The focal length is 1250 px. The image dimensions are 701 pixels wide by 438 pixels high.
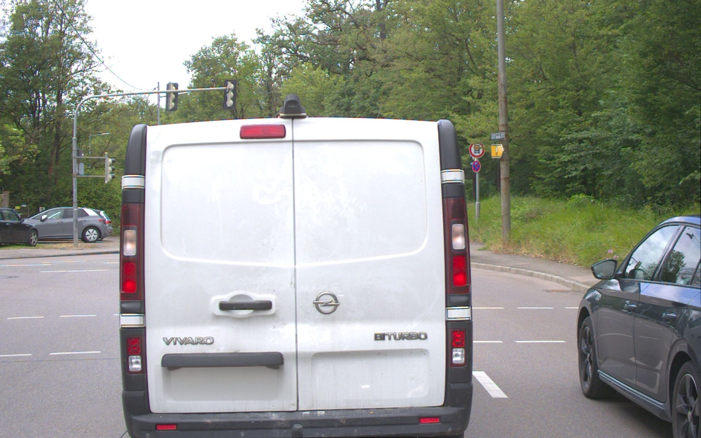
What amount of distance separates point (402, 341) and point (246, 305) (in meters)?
0.78

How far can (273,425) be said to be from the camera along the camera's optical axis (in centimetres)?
607

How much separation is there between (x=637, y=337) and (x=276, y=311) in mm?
3176

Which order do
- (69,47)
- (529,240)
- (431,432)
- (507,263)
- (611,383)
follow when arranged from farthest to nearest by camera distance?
1. (69,47)
2. (529,240)
3. (507,263)
4. (611,383)
5. (431,432)

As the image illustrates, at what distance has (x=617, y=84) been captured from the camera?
38.9 m

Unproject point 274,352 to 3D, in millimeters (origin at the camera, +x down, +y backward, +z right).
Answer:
(663, -6062, -358)

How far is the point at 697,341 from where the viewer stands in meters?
6.91

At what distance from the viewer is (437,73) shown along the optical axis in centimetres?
6418

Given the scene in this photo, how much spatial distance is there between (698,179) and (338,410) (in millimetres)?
24011

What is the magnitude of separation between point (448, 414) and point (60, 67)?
59.3 meters

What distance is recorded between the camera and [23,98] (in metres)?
62.2

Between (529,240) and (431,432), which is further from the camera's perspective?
(529,240)

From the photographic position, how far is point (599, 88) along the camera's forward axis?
39130 mm

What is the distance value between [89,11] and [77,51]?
337cm

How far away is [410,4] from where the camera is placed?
74756mm

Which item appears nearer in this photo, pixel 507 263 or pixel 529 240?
pixel 507 263

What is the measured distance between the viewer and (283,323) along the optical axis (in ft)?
20.0

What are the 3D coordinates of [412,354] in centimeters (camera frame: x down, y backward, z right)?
(68, -610, 31)

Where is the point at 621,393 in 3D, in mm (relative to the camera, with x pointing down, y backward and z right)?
(1302, -9172, 2008)

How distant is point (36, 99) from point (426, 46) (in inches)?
813

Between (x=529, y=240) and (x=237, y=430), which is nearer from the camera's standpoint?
(x=237, y=430)

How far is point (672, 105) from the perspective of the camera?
29713mm

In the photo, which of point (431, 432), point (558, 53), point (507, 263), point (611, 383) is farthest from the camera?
point (558, 53)
